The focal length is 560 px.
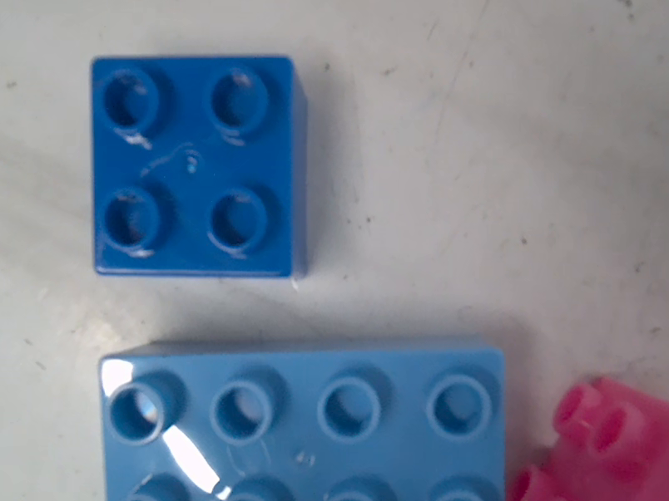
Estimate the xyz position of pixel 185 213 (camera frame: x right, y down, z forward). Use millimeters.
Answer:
(-23, -5, 87)

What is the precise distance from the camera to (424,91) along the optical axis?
0.105 meters

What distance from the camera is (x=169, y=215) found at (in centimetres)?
8.7

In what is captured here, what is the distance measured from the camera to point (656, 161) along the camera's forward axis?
0.101 meters

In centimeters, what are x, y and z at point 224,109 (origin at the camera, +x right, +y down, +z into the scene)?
(-1.6, -1.9, 8.8)

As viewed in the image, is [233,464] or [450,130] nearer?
[233,464]

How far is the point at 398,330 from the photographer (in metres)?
0.102

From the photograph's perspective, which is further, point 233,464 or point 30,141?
point 30,141

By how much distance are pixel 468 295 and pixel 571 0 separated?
52mm

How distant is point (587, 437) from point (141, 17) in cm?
10.3

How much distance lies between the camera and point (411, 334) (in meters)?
0.102

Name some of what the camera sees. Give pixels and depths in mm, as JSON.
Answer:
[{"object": "dark blue four-stud lego brick", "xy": [197, 165], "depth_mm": 87}, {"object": "light blue eight-stud lego brick", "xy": [304, 454], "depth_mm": 82}]

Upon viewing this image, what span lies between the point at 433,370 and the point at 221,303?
0.044 meters

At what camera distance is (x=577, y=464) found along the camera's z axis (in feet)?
0.276

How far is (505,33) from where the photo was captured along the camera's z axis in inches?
4.10

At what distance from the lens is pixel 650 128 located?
0.101m

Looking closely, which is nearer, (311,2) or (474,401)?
(474,401)
